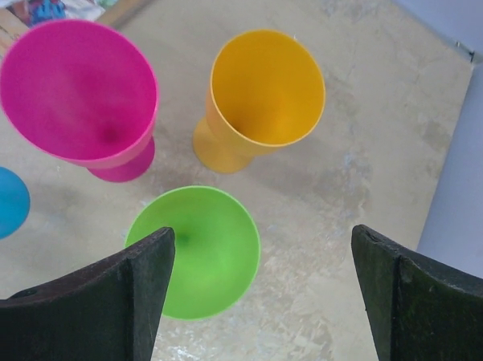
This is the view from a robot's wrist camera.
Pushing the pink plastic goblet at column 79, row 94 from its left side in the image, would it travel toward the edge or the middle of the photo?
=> the middle
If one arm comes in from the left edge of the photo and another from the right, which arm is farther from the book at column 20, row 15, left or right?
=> right
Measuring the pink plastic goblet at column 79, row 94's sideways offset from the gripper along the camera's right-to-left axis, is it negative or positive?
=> positive
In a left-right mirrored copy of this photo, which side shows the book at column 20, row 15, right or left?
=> right
